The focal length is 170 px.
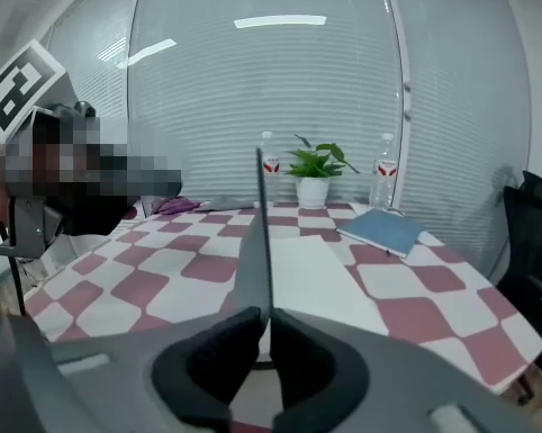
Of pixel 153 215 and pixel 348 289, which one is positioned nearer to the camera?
pixel 348 289

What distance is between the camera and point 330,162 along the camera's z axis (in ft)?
1.570

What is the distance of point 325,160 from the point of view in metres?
0.471

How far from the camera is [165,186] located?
0.129 metres

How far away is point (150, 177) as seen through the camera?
4.55 inches

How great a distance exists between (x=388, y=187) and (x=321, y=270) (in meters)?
0.386

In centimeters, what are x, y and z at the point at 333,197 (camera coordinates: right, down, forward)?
(22.9, -7.1, 60.4)

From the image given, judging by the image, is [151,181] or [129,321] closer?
[151,181]

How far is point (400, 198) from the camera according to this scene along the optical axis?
57.1 centimetres

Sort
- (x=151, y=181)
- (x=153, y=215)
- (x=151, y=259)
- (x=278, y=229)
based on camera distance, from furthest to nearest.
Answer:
(x=153, y=215), (x=278, y=229), (x=151, y=259), (x=151, y=181)

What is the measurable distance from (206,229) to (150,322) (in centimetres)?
25.7

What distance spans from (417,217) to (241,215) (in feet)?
2.332

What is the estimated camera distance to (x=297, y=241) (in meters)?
0.303

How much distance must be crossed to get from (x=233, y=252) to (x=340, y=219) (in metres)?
0.285

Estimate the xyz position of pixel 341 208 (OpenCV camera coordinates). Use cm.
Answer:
(21.8, -2.5, 50.7)

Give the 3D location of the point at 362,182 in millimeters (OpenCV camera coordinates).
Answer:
(332, -124, 572)

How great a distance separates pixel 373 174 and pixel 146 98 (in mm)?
900

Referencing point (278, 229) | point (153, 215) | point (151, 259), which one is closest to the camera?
point (151, 259)

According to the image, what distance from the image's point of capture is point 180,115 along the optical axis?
1.807ft

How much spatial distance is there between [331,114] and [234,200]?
44.6 cm

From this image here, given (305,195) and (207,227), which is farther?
(305,195)

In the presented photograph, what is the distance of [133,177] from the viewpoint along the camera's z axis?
10.5 centimetres

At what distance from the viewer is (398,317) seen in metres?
0.144
